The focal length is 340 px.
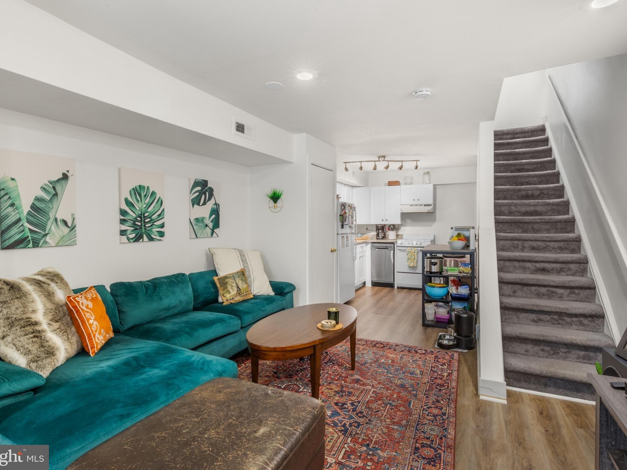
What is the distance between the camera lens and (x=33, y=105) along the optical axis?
227 cm

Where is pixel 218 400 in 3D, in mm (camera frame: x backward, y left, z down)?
(-1548, 421, 740)

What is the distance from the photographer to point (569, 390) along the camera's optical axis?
2468 mm

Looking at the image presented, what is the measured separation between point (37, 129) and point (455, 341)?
4.04 metres

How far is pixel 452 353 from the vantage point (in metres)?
3.34

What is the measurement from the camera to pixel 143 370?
197 cm

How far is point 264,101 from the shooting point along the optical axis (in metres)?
3.15

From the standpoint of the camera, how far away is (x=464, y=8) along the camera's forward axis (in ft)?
5.81

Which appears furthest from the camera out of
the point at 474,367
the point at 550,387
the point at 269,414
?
the point at 474,367

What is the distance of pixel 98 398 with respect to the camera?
5.45 feet

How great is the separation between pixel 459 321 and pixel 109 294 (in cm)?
321

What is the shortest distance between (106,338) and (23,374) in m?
0.70

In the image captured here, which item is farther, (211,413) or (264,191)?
(264,191)

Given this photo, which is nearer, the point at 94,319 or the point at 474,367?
the point at 94,319

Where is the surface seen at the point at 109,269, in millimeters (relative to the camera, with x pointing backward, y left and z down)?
(-2988, 1735, 293)

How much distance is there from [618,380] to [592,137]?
278 centimetres

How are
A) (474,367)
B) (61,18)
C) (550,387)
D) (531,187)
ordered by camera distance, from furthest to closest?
1. (531,187)
2. (474,367)
3. (550,387)
4. (61,18)

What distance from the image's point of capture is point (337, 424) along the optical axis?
221cm

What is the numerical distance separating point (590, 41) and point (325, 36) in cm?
168

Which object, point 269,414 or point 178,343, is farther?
point 178,343

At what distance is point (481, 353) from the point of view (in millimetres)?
2528

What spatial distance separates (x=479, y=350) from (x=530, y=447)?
0.72 m

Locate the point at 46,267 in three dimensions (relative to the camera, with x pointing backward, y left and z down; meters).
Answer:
(-2.52, 1.91, 0.23)
